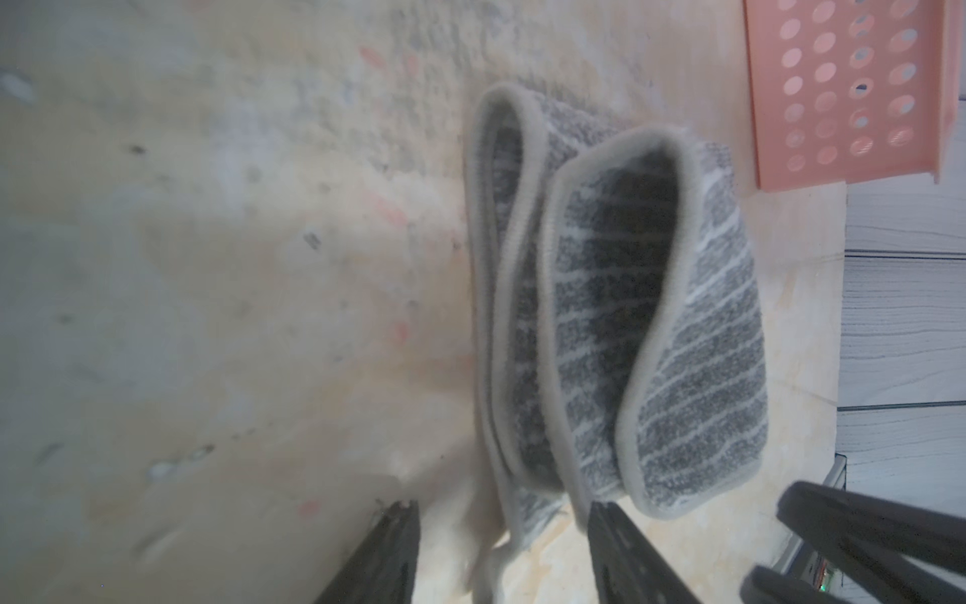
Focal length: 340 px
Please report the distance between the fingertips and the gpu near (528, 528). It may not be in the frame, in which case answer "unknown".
unknown
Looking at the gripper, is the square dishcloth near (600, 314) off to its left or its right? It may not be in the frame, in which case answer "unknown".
right
